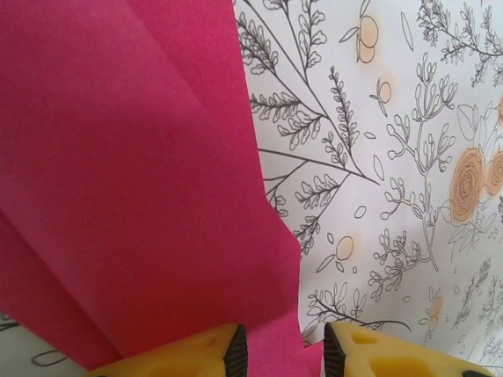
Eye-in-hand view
> How far am I from the paper near (x=404, y=114), measured at the fingertips (centimeters)? Round it.
9 cm.
> Which way and how far, horizontally and vertically, to line the fingers up with the pink sheet near (x=129, y=191) (centimeters)? Round it.
Left 3 cm and up 5 cm.
